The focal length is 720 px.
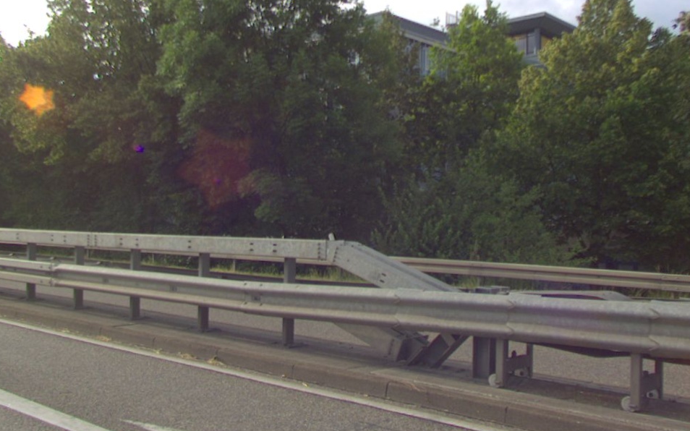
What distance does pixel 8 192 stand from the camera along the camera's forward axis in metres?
40.5

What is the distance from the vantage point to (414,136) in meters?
33.3

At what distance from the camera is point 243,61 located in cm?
2360

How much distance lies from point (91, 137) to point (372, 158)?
10018mm

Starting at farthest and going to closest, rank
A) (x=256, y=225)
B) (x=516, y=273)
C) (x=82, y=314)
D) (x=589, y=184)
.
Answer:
(x=256, y=225)
(x=589, y=184)
(x=516, y=273)
(x=82, y=314)

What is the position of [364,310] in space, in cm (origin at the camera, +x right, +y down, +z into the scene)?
(16, 81, 633)

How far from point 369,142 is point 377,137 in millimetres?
425

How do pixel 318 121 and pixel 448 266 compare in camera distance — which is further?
pixel 318 121

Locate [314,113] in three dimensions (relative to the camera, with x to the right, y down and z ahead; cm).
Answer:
(-93, -301, 2172)

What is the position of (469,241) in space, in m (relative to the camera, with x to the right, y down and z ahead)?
(3.38, 0.69, 20.09)

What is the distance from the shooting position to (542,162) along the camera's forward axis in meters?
27.2

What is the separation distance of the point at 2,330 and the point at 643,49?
22792 mm

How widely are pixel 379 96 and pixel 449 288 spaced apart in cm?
1802

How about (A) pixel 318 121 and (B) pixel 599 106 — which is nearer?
(A) pixel 318 121

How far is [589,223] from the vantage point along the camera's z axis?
81.9 feet

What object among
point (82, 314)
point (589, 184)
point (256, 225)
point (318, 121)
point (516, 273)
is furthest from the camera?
point (256, 225)

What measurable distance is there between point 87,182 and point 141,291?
26.6 meters

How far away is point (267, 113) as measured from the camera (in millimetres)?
22377

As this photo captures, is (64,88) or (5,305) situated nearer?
(5,305)

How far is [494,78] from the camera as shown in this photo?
3449cm

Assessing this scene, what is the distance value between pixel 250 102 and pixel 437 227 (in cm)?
664

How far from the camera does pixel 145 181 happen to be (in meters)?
30.4

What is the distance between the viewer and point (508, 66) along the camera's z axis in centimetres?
3475
